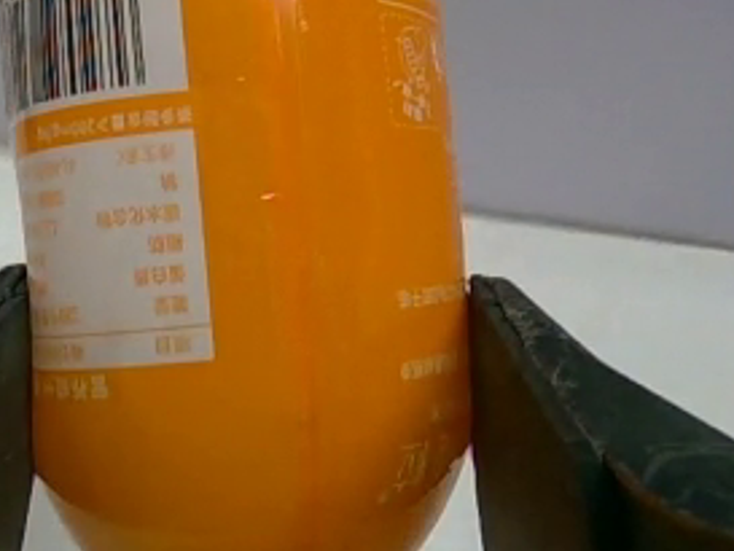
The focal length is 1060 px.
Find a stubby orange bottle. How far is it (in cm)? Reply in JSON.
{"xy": [224, 47], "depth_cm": 11.8}
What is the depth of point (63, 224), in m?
0.13
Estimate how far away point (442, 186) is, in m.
0.13
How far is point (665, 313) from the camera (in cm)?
41.7
